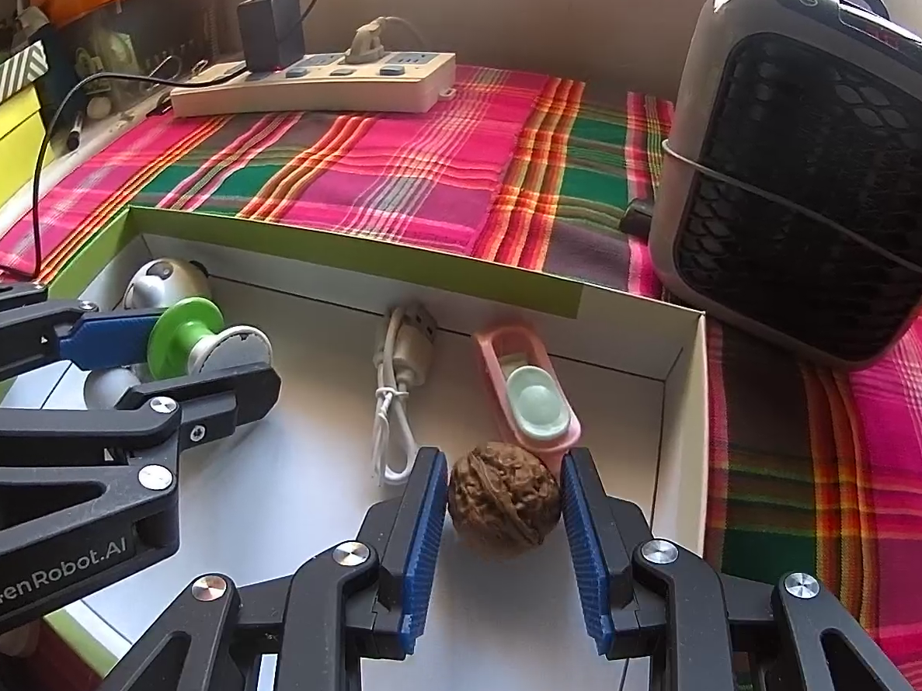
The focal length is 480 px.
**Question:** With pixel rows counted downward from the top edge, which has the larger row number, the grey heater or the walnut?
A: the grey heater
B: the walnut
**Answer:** B

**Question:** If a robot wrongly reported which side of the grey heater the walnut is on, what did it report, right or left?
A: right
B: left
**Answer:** A

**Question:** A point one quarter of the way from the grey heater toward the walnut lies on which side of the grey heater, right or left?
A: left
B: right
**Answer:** A

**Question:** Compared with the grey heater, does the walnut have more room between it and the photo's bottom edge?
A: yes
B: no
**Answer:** B

